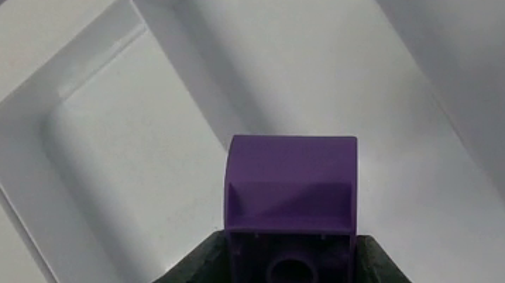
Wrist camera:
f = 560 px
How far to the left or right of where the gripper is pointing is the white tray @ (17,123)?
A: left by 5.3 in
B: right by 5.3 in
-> A
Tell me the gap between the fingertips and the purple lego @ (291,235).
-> 0.5 in
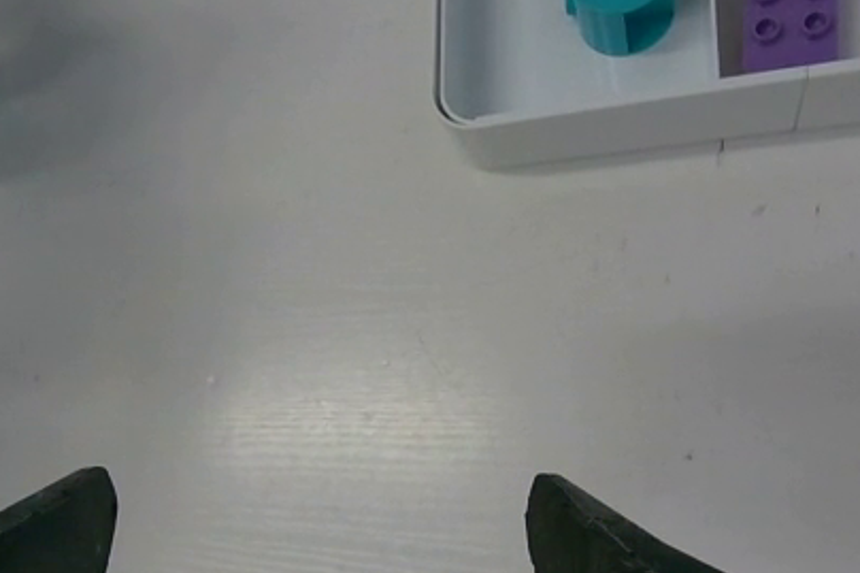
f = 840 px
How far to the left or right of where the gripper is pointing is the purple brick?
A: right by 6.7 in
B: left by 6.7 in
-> A
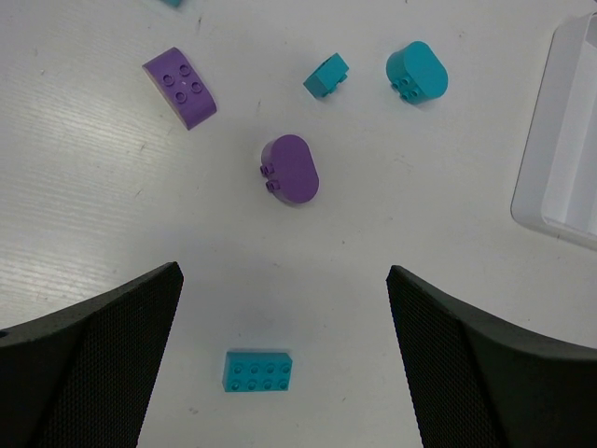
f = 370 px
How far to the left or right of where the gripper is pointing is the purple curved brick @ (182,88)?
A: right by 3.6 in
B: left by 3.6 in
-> B
